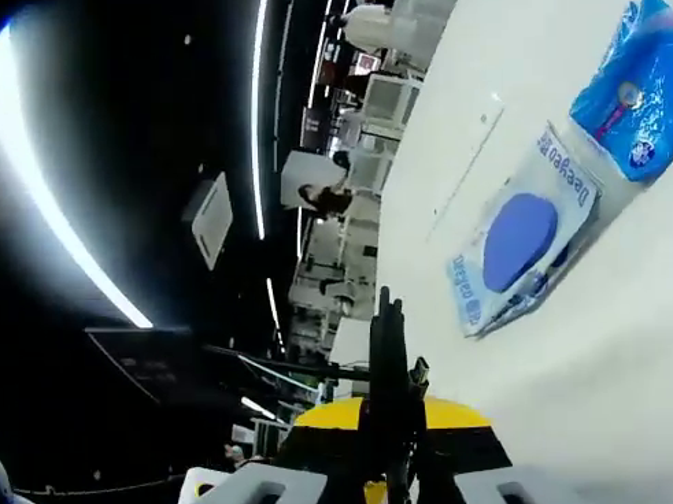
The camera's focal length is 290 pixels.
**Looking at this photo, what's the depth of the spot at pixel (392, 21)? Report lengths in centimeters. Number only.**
114

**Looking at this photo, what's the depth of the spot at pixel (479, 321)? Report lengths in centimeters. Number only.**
27

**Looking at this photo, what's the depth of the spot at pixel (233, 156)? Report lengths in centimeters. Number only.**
404

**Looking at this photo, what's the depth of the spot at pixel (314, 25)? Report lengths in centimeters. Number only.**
435

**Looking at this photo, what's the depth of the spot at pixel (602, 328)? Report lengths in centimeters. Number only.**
12

